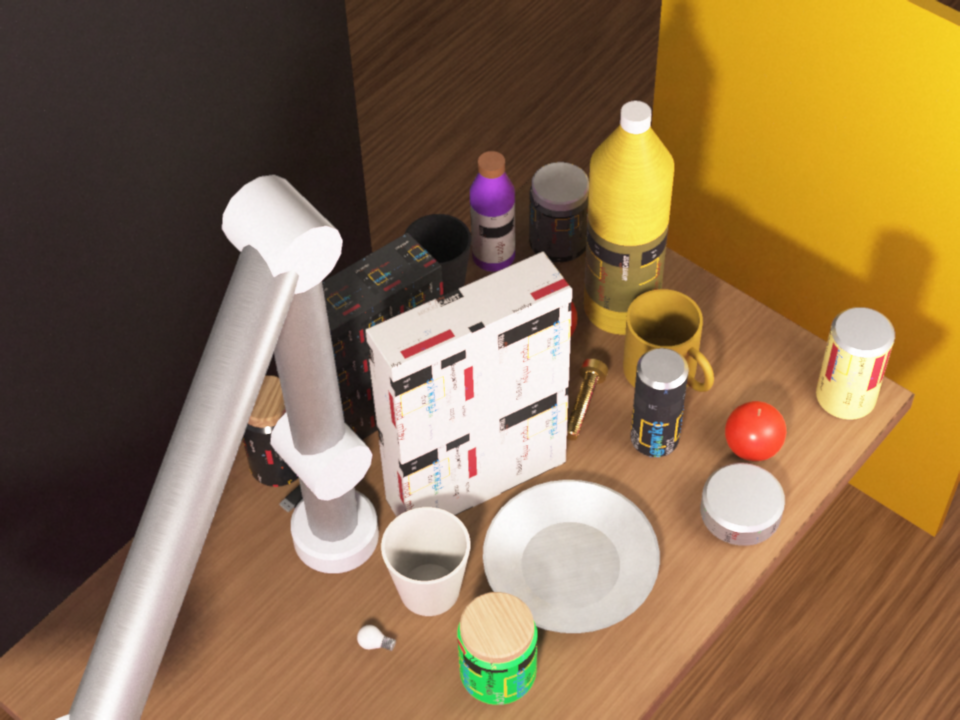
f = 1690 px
- If I'm looking through this camera, how far away is the plate at (572, 555)? [m] Format: JSON
- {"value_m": 1.75}
- Estimate how far from the lens the jar at (497, 648) is. [m] Format: JSON
- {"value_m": 1.58}
- Distance of the cup at (426, 558) from camera < 3.8 m? Format: JSON
- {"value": true}
- How far away does the bolt at (591, 379) sit from the point where this was shot? [m] Format: JSON
- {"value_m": 1.86}
- Estimate the distance between the camera and the surface at (513, 202). [m] Format: JSON
- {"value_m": 1.92}
- Is the surface at (916, 394) or is the surface at (751, 392) the farther one from the camera? Format: JSON
- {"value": "surface at (916, 394)"}
